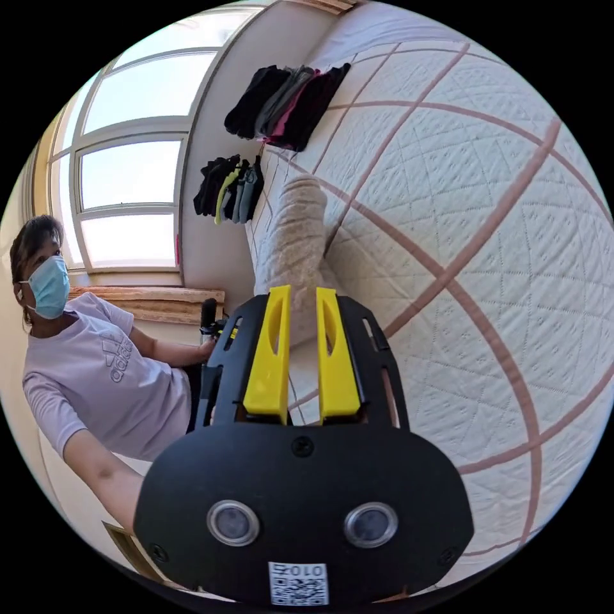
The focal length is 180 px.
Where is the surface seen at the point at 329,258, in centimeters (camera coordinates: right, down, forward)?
(3.3, -8.2, 25.5)

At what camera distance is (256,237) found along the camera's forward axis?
26.62 inches

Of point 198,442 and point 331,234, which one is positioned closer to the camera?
point 198,442

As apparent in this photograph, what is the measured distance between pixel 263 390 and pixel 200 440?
0.030 metres

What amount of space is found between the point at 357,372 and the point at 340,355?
0.011 m

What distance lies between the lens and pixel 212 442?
4.3cm

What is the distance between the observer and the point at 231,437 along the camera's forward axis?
4.5 cm

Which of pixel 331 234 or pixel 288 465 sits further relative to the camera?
pixel 331 234

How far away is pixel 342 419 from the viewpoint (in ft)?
0.201

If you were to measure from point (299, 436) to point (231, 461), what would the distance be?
23 millimetres

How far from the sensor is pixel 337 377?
7.0cm

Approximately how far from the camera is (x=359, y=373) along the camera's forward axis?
7.1 cm

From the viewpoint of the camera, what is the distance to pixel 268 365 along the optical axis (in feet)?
0.242

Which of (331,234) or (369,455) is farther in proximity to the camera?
(331,234)

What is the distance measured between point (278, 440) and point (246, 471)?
1.4 centimetres

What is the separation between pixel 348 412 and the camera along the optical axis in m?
0.060

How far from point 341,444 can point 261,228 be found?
2.279ft

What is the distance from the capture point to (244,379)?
6.8cm

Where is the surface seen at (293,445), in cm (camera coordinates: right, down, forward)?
(-0.4, 4.0, 4.5)

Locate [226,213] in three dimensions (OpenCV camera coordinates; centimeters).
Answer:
(-36.4, -44.6, 68.5)
